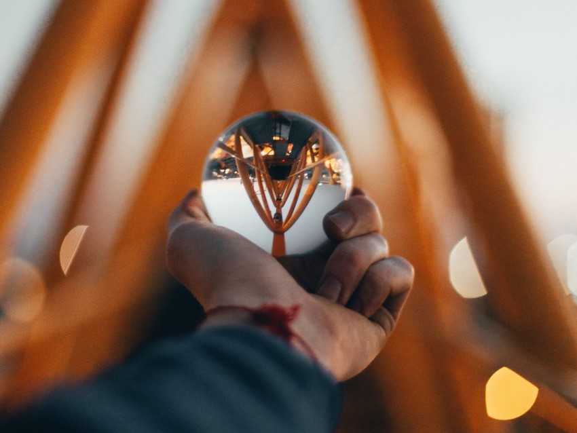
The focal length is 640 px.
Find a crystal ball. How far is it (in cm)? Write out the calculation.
Position in the image: (276, 180)
Opposite edges: (203, 183), (351, 176)
Apparent size = sqrt((351 - 203)^2 + (183 - 176)^2) = 148 px
Physical size: about 7.9 cm
Depth = focal length * physical size / apparent size = 640 * 7.9 / 148 = 34.2 cm
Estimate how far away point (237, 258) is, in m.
0.320
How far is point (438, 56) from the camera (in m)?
0.493
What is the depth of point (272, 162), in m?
0.333
